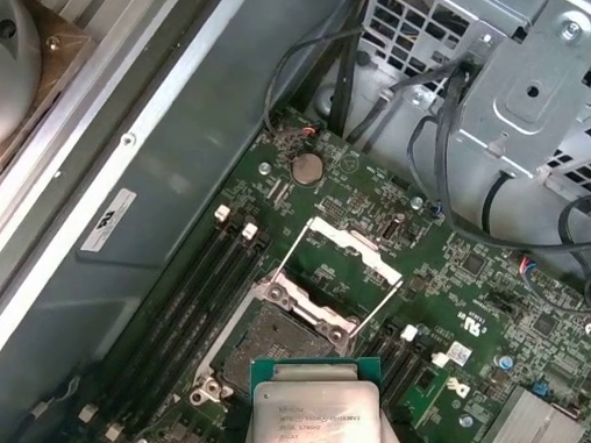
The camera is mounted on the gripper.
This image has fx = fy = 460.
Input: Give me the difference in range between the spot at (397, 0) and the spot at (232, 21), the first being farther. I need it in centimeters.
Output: 9.4 cm
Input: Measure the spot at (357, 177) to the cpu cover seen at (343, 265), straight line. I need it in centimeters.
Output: 5.8 cm
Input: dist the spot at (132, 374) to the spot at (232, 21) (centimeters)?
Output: 22.5 cm
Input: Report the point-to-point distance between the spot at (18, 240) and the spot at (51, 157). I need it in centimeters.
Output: 20.7 cm
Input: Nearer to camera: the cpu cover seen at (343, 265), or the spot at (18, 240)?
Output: The spot at (18, 240)
